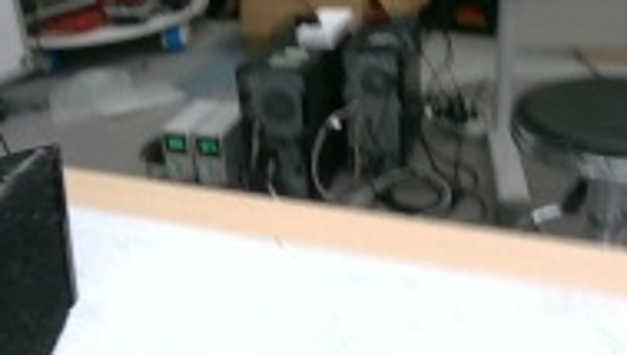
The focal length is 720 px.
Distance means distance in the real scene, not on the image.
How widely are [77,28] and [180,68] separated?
1.527ft

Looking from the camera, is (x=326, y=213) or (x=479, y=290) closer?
(x=479, y=290)

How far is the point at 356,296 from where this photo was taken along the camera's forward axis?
0.39 metres

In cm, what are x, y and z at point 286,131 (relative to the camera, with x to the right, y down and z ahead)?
(-6.2, -10.8, 166.5)

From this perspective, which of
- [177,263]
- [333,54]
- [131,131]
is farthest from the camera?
[131,131]

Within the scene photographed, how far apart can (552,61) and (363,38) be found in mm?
1081

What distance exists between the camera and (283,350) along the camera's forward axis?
358mm

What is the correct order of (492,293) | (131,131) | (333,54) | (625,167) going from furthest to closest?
(131,131) > (333,54) > (625,167) > (492,293)

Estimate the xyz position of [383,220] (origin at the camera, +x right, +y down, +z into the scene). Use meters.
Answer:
(0.047, 0.029, 0.490)

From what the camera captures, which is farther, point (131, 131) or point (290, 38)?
point (131, 131)

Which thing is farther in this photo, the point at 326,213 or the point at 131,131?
the point at 131,131

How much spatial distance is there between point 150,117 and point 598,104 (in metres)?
1.51

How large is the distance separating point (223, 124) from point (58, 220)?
176.2 centimetres

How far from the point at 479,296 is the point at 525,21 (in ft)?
4.93

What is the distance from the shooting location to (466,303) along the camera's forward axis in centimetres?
38.1

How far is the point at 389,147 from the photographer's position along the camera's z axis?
1.83 m

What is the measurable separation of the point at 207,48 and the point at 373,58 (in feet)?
4.42

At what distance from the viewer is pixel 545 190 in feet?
5.85

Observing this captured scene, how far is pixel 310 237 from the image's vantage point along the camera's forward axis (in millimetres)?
472

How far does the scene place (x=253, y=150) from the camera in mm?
1715

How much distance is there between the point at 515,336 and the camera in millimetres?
358

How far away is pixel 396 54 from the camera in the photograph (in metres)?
1.73

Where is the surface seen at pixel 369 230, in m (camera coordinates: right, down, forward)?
(0.037, 0.034, 0.476)
